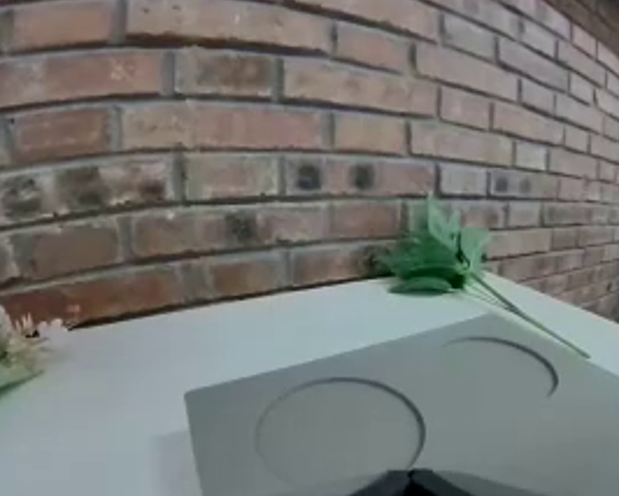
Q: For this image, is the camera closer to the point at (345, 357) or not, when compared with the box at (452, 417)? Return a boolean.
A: False
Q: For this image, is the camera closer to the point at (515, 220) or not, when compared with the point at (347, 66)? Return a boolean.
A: False
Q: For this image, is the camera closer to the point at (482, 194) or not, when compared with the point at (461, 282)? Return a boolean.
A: False
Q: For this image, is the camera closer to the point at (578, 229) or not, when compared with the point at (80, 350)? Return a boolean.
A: False
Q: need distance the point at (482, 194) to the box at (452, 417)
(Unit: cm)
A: 51.1 cm.
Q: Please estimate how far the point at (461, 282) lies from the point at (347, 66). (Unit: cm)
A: 32.3 cm.
